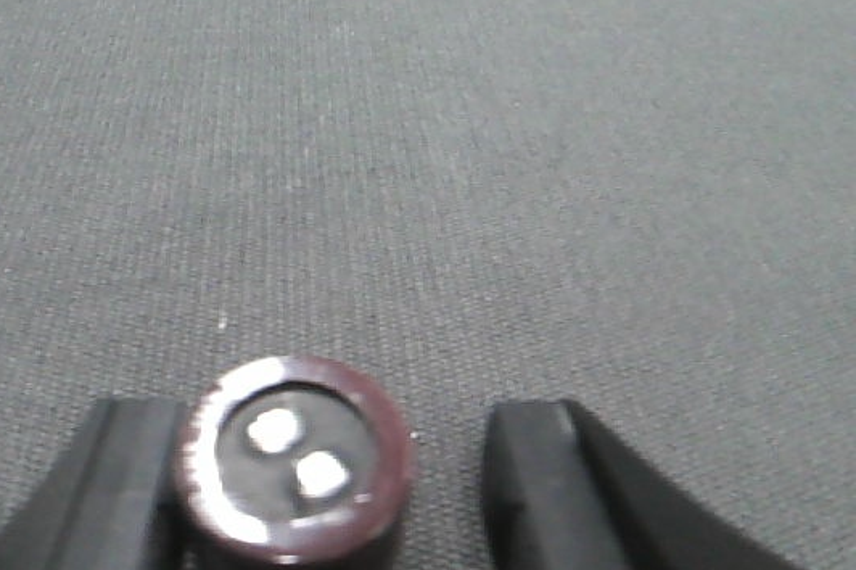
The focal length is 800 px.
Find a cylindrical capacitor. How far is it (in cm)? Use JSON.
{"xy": [293, 462], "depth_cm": 8.4}
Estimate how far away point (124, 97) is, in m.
0.23
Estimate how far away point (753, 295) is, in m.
0.18
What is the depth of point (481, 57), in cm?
23.3
